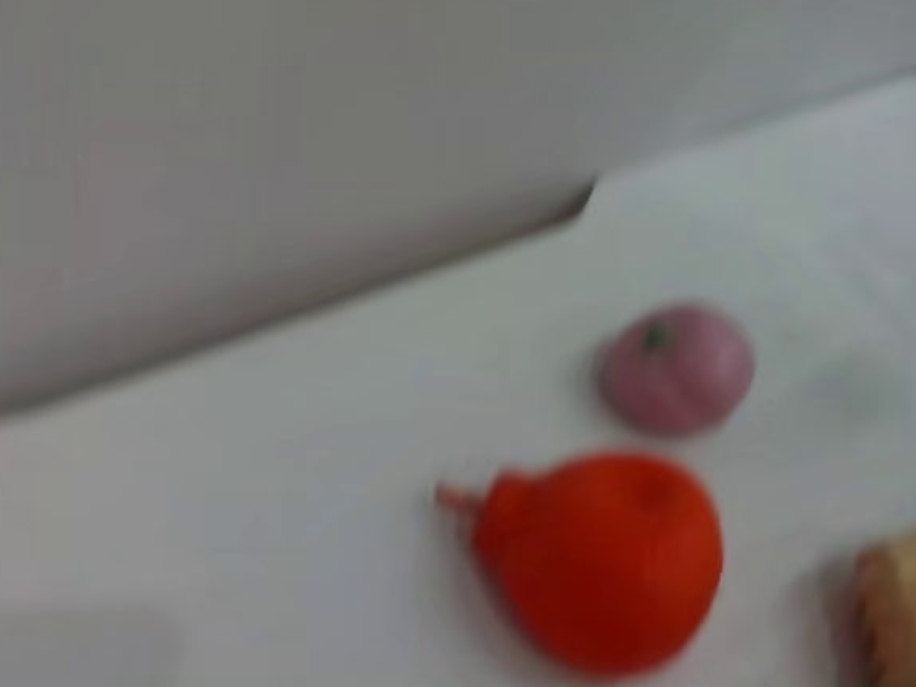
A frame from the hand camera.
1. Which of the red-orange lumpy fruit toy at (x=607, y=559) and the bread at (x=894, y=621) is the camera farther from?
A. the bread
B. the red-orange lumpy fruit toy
A
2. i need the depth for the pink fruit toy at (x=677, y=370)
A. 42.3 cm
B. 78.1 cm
A
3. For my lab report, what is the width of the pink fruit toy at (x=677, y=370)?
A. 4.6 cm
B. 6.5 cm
B
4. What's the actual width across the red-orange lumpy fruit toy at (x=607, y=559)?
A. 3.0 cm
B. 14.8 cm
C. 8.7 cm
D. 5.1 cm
C
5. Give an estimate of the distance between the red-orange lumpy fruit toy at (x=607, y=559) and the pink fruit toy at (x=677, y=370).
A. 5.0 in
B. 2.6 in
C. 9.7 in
A
